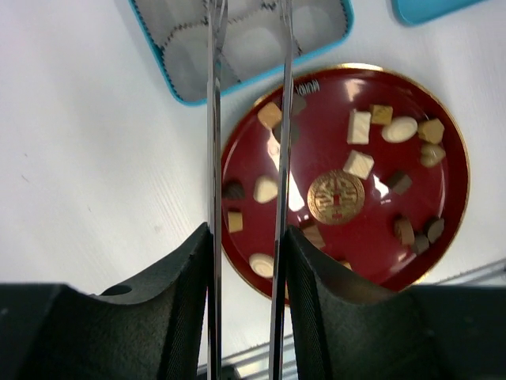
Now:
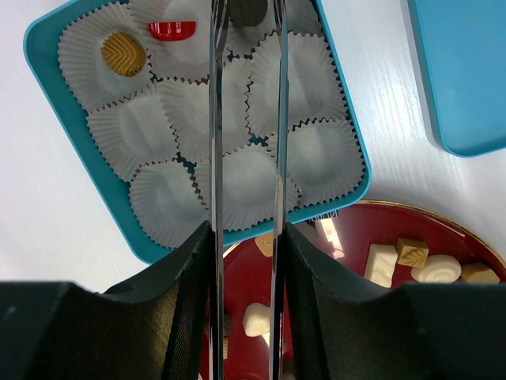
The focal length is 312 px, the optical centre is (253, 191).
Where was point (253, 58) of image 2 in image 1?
out of view
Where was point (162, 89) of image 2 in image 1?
out of view
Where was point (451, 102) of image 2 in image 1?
out of view
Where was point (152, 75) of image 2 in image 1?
out of view
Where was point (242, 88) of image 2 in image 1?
out of view
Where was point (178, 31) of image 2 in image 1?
out of view
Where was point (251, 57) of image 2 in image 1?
out of view
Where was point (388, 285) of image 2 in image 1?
[365, 138]
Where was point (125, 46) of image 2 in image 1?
out of view
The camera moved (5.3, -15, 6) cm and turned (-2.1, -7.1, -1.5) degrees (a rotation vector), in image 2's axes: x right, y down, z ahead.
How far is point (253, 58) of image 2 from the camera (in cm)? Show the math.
In image 1: out of view, so can't triangulate
Depth ≈ 21.1 cm
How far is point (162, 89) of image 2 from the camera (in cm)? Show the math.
In image 1: out of view, so can't triangulate
Depth ≈ 22.4 cm
